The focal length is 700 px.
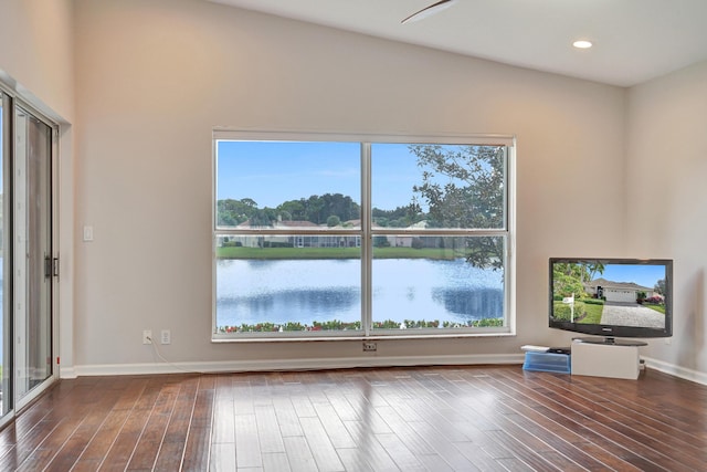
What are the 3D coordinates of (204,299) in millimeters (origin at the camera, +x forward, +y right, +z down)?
(5793, -1237, 524)

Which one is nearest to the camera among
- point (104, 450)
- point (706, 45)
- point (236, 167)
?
point (104, 450)

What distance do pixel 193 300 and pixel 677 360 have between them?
13.1 ft

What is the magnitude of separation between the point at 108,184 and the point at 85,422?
214 cm

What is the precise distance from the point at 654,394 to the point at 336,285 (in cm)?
265

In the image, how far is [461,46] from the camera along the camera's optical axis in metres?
5.91

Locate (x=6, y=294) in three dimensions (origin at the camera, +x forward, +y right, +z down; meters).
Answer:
(4.23, -2.11, 0.36)

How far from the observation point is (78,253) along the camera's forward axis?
5613mm

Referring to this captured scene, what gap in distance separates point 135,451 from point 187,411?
0.83 meters

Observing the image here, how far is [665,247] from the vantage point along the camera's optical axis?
5.88 meters

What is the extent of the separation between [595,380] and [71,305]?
4.18 m

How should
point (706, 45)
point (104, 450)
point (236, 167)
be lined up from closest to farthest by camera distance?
point (104, 450) → point (706, 45) → point (236, 167)

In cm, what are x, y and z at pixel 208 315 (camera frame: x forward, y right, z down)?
(578, -121, 66)

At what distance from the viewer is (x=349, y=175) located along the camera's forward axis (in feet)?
20.0

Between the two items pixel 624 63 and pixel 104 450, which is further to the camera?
pixel 624 63

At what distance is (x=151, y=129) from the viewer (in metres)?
5.71

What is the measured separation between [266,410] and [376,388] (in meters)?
0.98

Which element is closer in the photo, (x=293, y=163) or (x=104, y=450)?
(x=104, y=450)

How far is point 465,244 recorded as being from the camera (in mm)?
6270

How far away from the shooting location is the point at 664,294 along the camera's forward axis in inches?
217

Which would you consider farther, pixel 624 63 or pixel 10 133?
pixel 624 63

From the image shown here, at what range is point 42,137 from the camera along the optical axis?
5.16 metres

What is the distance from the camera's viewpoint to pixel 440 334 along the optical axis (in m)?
6.19
